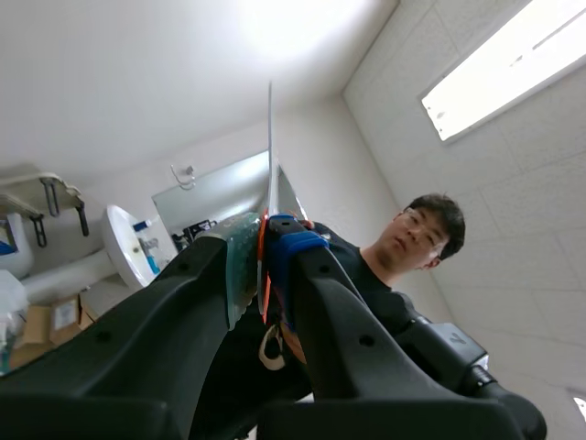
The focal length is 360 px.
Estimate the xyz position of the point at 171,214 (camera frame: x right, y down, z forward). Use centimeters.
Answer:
(-86.0, -1.9, 242.6)

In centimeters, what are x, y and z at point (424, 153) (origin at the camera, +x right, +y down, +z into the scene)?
(69.5, -35.5, 197.7)

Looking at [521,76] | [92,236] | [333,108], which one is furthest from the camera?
[333,108]

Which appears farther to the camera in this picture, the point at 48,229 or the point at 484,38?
the point at 48,229

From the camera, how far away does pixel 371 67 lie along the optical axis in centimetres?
202.9

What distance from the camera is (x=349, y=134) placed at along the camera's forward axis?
8.114 feet

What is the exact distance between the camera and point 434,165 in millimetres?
1951

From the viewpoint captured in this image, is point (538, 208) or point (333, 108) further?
point (333, 108)

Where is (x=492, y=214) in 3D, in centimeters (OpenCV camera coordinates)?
(94.3, -1.8, 173.4)

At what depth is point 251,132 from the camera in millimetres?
2366

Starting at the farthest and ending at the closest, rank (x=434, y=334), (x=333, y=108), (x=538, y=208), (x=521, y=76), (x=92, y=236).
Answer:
(x=333, y=108), (x=92, y=236), (x=538, y=208), (x=521, y=76), (x=434, y=334)

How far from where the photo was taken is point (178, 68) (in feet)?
4.83

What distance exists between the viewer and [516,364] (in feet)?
6.85

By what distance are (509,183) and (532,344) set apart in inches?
37.09

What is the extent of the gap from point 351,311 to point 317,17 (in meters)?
1.69

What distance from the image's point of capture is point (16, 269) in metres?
1.83

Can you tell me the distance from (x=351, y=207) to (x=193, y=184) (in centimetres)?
105.9

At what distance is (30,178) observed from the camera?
1613 millimetres

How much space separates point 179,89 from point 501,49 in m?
1.33

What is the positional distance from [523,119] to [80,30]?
1587mm

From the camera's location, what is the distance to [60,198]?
5.850 ft

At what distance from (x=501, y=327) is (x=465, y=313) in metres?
0.28
